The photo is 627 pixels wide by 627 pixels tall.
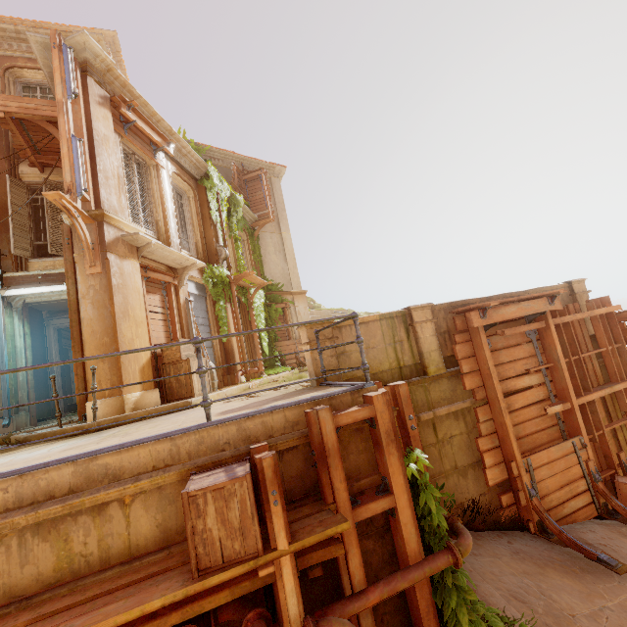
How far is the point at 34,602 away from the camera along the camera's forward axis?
2590mm

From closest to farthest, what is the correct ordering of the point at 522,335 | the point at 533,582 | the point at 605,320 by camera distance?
the point at 533,582 < the point at 522,335 < the point at 605,320

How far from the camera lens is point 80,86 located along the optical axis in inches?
302

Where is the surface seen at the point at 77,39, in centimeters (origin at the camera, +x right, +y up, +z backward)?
(-565, 657, -752)

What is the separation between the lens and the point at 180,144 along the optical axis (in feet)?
37.6

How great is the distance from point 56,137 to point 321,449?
10.6 meters

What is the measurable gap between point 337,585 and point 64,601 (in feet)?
8.30

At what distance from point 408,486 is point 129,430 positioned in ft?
13.3

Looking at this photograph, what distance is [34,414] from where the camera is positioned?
360 inches

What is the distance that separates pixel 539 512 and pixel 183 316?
9.95m

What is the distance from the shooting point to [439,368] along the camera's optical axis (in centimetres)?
660

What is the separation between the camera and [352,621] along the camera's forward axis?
10.4 ft

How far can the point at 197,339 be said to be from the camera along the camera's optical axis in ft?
11.8

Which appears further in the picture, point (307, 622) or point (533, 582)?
point (533, 582)

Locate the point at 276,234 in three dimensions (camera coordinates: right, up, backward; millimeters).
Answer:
(-2289, 4913, -19531)

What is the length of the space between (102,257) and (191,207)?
20.3ft

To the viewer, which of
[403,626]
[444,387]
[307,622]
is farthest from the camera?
[444,387]

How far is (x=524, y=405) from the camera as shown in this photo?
6.92 metres

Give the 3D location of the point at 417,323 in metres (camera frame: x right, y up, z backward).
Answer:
(2.19, -0.22, -6.59)

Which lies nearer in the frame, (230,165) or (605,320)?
(605,320)

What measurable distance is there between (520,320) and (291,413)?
642cm

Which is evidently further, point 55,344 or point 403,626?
point 55,344

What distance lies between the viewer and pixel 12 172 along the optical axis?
32.6ft
